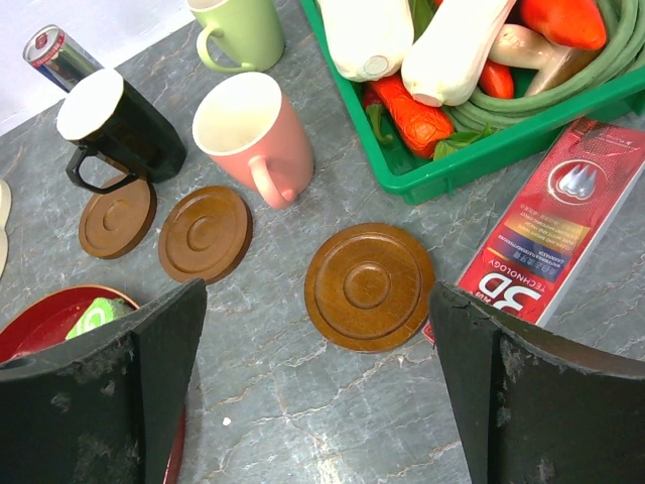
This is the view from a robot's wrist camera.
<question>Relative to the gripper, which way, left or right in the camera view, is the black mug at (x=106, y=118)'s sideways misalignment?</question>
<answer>left</answer>
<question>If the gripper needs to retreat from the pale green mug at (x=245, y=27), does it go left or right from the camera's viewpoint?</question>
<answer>right</answer>
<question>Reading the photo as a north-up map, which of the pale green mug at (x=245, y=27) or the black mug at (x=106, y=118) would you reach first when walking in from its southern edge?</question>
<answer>the black mug</answer>
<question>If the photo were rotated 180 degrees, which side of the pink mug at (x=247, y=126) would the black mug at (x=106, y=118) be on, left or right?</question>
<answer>right</answer>
